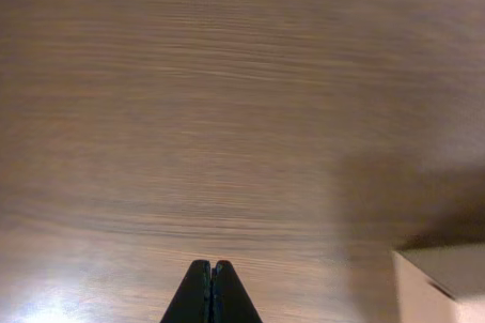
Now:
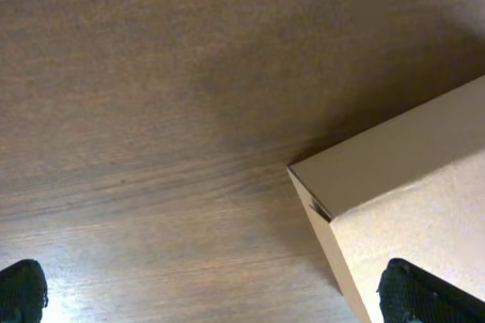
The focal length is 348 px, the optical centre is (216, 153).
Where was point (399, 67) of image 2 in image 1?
[483, 186]
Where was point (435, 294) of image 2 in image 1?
on the gripper
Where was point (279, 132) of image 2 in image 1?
[374, 215]
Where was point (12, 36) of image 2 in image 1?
[190, 101]
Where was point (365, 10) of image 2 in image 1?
[461, 137]
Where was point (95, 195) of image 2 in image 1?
[216, 231]
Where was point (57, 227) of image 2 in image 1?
[179, 249]
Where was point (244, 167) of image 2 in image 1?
[340, 237]
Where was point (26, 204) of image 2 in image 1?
[160, 225]
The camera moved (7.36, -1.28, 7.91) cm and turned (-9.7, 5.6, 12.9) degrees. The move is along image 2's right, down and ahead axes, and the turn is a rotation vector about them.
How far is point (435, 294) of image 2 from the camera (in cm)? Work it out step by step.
In image 1: it moves with the camera, so can't triangulate
Depth ≈ 7.3 cm
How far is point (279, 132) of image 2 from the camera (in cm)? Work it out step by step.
In image 1: (374, 215)
Lens distortion: small
Corrected for the turn = (374, 215) rotated by (9.7, -5.6, -12.9) degrees = (337, 123)
Parallax in x = 337 − 279 = 58 px
Pixels from centre = 337 − 216 = 121 px
Depth = (focal length × move right − pixels from centre × move ahead) ÷ parallax = (348 × 7.36 − 121 × 7.91) ÷ 58 = (2561.28 − 957.11) ÷ 58 = 1604.17 ÷ 58 = 27.7 cm
